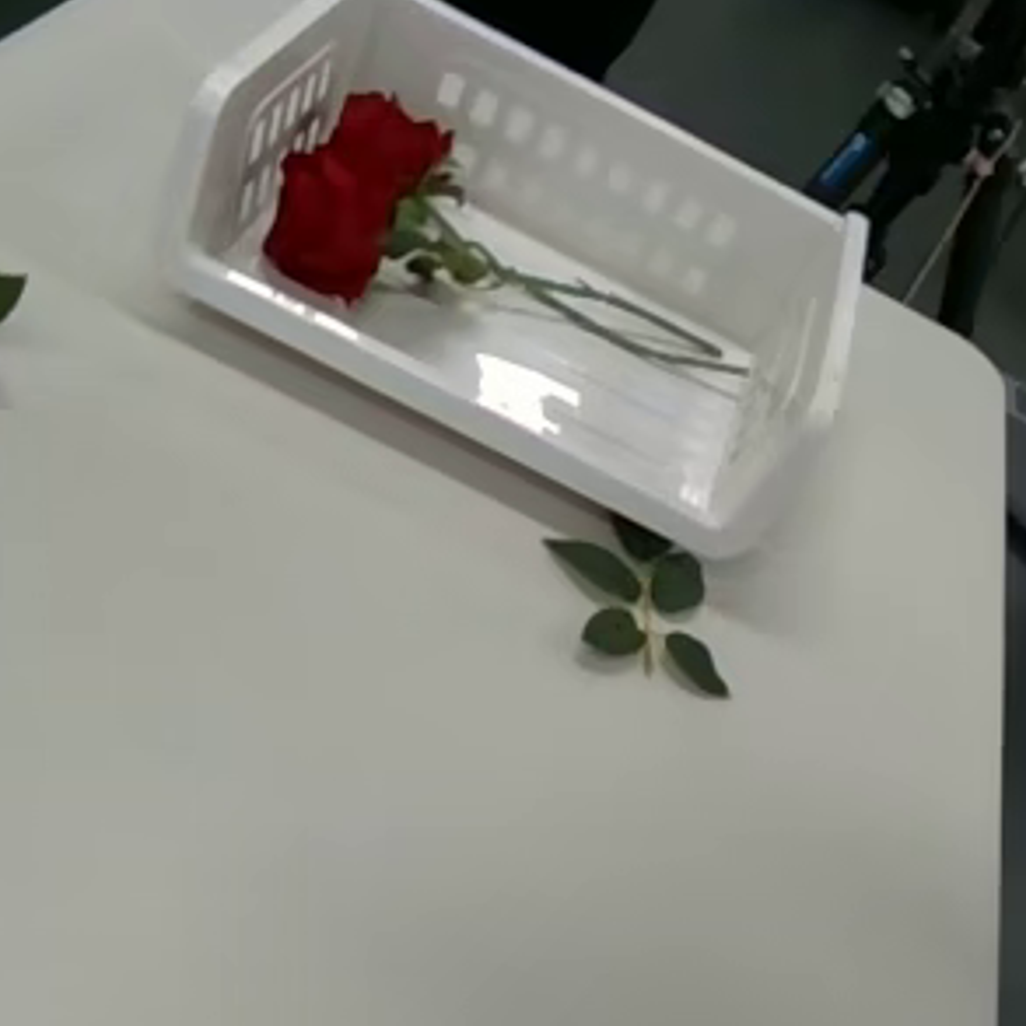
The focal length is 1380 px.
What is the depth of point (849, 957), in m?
0.642
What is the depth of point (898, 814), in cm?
71.7
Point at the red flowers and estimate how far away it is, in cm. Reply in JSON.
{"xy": [351, 201], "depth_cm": 75.4}
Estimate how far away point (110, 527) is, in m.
0.636
